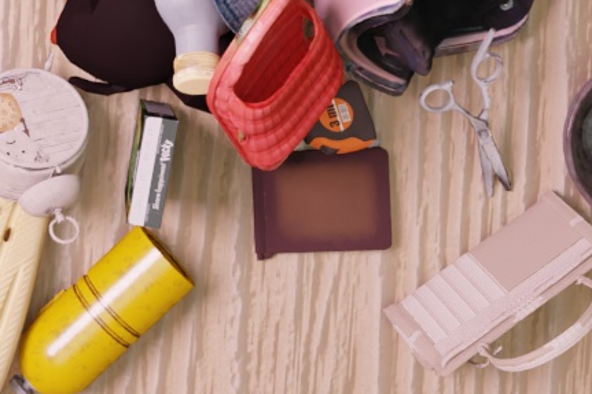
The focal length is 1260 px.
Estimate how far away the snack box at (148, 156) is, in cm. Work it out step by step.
Edge pixels: (161, 101), (139, 226)
Physical size ~ 10.0 cm
Size in the image = sqrt((161 - 139)**2 + (226 - 101)**2) = 127 px
Distance from the camera = focal length * physical size / size in the image = 1260 * 10.0 / 127 = 99.2 cm
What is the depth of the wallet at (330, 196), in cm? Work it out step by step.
Edge pixels: (252, 202), (391, 202)
Physical size ~ 11.7 cm
Size in the image = 391 - 252 = 139 px
Distance from the camera = focal length * physical size / size in the image = 1260 * 11.7 / 139 = 106.1 cm
